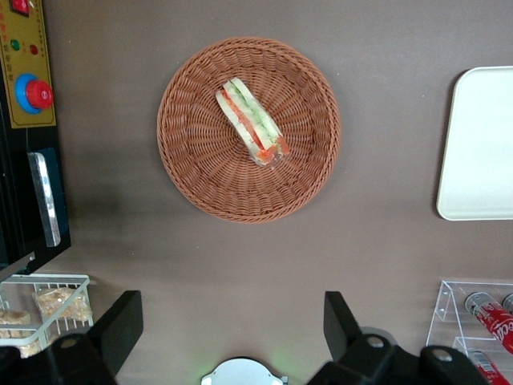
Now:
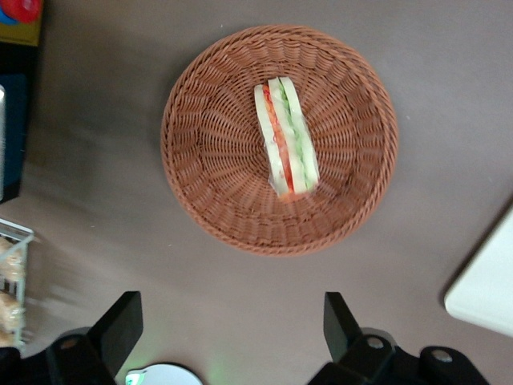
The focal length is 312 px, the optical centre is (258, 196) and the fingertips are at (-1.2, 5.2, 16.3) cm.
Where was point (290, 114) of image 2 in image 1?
[245, 100]
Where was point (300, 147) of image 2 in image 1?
[259, 118]
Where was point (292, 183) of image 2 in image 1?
[262, 144]
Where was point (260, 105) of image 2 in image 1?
[223, 103]
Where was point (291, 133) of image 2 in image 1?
[249, 112]
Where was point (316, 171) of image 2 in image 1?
[276, 130]
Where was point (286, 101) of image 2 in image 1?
[239, 93]
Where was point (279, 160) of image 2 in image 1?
[247, 133]
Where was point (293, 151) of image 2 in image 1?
[255, 123]
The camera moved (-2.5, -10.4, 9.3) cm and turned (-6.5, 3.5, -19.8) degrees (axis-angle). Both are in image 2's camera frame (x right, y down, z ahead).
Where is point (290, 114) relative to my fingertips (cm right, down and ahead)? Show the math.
In image 1: (245, 100)
Lens distortion: small
With the camera's turn undone = (245, 100) rotated by (6.5, -3.5, 19.8) degrees = (266, 58)
Parallax in y = 58 - 114 = -56 px
Pixels from centre = 58 - 196 = -138 px
Depth = (focal length * move down - pixels from centre * move ahead) / parallax = (312 * (-10.4) - (-138) * 9.3) / (-56) = (-3244.8 - (-1283.4)) / (-56) = -1961.4 / (-56) = 35.0 cm
Right of the camera = (x - centre x) * depth / focal length = (290 - 258) * 35.0 / 312 = 3.6 cm
Down from the camera = (y - centre y) * depth / focal length = (114 - 196) * 35.0 / 312 = -9.2 cm
Offset = (right, down, depth) - fingertips = (3.6, -9.2, 35.0) - (-1.2, 5.2, 16.3) = (4.8, -14.4, 18.7) cm
Between the fingers? no
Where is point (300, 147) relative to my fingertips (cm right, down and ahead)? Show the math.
In image 1: (259, 118)
Lens distortion: small
With the camera's turn undone = (259, 118) rotated by (6.5, -3.5, 19.8) degrees = (273, 82)
Parallax in y = 82 - 147 = -65 px
Pixels from centre = 82 - 196 = -114 px
Depth = (focal length * move down - pixels from centre * move ahead) / parallax = (312 * (-10.4) - (-114) * 9.3) / (-65) = (-3244.8 - (-1060.2)) / (-65) = -2184.6 / (-65) = 33.6 cm
Right of the camera = (x - centre x) * depth / focal length = (300 - 258) * 33.6 / 312 = 4.5 cm
Down from the camera = (y - centre y) * depth / focal length = (147 - 196) * 33.6 / 312 = -5.3 cm
Offset = (right, down, depth) - fingertips = (4.5, -5.3, 33.6) - (-1.2, 5.2, 16.3) = (5.7, -10.5, 17.3) cm
Between the fingers? no
